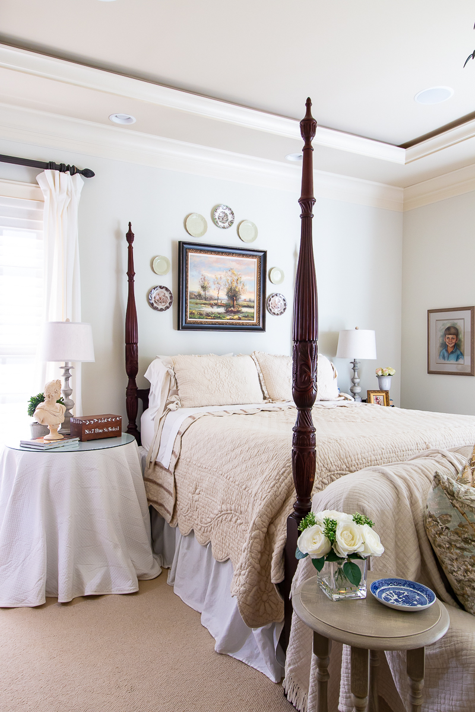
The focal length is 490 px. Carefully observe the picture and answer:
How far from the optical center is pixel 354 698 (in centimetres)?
112

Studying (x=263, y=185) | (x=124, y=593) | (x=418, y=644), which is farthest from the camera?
(x=263, y=185)

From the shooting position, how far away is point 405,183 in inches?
183

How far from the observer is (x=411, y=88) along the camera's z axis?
125 inches

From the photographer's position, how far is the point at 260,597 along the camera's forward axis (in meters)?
1.82

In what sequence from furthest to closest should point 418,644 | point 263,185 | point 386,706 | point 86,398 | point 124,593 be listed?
point 263,185, point 86,398, point 124,593, point 386,706, point 418,644

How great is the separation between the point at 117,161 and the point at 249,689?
130 inches

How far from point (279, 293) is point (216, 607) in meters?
2.66

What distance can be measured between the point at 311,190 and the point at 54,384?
1.75 meters

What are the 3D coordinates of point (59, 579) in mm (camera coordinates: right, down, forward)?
(-888, 1112, 2459)

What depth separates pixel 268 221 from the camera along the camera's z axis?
4.21 metres

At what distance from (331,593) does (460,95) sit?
3.29 meters

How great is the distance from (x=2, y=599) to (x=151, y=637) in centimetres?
81

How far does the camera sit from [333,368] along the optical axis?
4004 mm

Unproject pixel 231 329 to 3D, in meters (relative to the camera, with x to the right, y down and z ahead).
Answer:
(-0.05, -0.22, 3.98)

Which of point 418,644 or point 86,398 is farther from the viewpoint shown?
point 86,398

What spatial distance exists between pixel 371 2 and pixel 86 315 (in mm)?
2477

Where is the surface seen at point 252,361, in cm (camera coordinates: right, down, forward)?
(11, 4, 362)

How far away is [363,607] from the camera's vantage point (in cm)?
119

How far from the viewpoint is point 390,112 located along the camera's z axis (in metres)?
3.50

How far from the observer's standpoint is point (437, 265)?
4.57 m

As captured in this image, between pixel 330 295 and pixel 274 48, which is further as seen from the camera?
pixel 330 295

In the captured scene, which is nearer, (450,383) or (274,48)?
(274,48)
